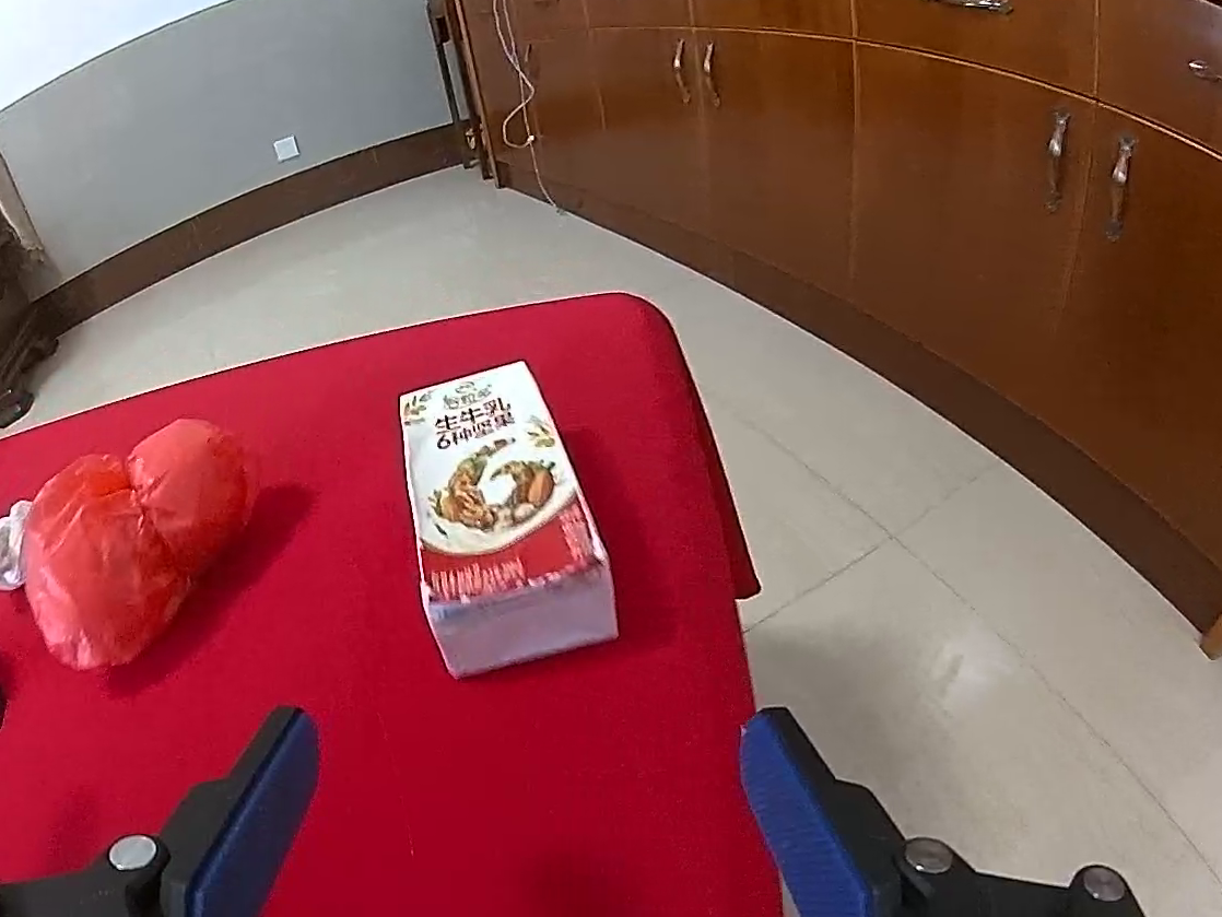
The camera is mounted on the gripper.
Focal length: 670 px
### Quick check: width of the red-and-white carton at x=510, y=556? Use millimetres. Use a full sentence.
The true width of the red-and-white carton at x=510, y=556 is 50 millimetres.

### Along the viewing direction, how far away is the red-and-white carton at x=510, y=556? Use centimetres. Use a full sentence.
Looking through the camera, the red-and-white carton at x=510, y=556 is about 18.2 centimetres away.

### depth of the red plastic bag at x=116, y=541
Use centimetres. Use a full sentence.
Measured from the camera, the red plastic bag at x=116, y=541 is 21.1 centimetres away.

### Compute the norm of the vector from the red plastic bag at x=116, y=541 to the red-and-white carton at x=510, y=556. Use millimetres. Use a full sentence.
The segment joining the red plastic bag at x=116, y=541 and the red-and-white carton at x=510, y=556 has a length of 147 millimetres.

